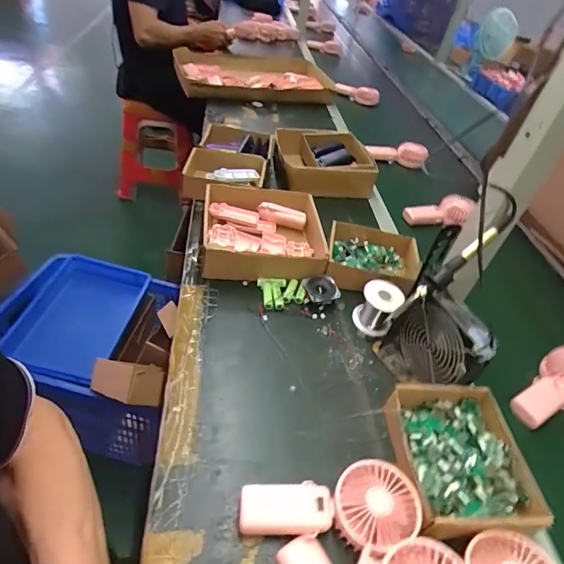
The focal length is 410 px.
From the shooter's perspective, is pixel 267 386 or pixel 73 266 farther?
pixel 73 266

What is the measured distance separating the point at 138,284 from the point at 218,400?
733 mm

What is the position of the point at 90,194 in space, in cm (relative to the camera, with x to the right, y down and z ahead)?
(-85.2, -38.9, 183.6)

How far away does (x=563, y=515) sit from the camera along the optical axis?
25.33 inches

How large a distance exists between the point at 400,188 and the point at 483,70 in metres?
1.179

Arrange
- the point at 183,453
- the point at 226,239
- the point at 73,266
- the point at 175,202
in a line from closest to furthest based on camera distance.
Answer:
the point at 183,453, the point at 226,239, the point at 73,266, the point at 175,202

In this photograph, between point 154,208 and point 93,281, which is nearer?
point 93,281

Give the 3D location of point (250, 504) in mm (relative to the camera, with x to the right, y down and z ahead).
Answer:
(-33, 230, 427)

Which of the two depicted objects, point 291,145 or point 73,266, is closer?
point 291,145

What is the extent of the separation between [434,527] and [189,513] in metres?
0.251

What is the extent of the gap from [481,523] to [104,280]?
3.495ft

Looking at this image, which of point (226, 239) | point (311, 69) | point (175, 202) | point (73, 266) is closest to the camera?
point (226, 239)

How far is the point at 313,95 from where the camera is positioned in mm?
1381

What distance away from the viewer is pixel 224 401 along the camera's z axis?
1.787 feet

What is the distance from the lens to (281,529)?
0.416m

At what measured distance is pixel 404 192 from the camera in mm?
1236

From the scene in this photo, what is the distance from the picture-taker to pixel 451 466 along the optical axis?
47.7 cm

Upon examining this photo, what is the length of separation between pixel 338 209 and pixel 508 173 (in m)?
0.490

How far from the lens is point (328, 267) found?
0.695 m

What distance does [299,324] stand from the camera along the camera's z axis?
647 mm

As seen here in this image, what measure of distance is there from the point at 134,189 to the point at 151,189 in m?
0.070

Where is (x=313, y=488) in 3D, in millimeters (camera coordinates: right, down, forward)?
(34, 221, 441)

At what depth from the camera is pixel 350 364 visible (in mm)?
607
